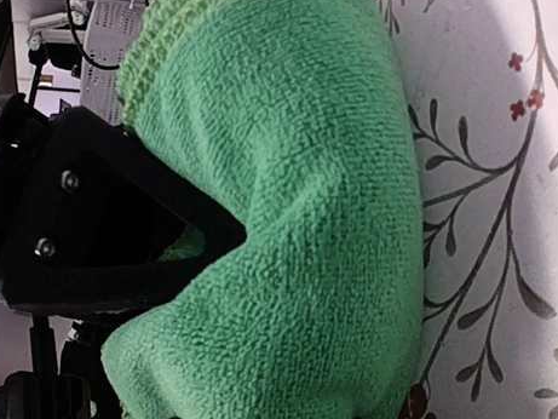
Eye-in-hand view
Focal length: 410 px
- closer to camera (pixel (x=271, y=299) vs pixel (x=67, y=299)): Pixel (x=271, y=299)
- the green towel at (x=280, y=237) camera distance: 75mm
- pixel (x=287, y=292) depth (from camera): 72mm
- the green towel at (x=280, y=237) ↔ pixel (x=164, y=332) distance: 32mm
